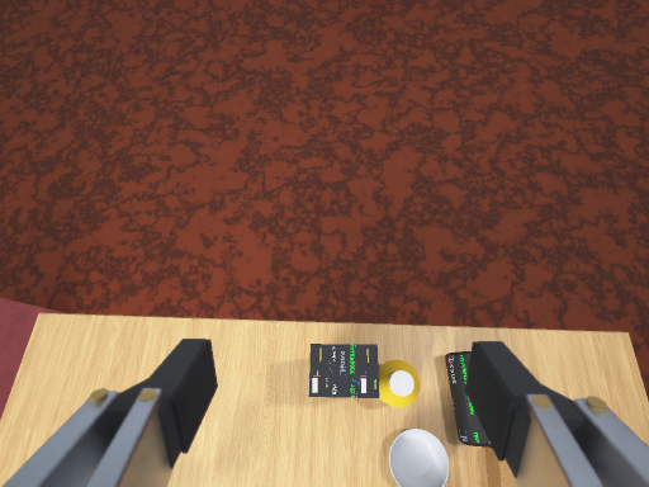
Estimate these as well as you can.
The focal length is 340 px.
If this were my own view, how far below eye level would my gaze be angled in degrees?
about 68°

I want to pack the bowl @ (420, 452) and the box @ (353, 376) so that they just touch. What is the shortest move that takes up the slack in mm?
about 68mm

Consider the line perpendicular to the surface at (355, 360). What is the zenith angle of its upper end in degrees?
about 0°

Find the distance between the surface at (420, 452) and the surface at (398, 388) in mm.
about 159mm

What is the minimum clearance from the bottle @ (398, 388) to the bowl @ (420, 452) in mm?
about 35mm

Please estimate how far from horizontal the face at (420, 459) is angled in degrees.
about 0°

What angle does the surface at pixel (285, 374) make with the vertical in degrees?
about 90°

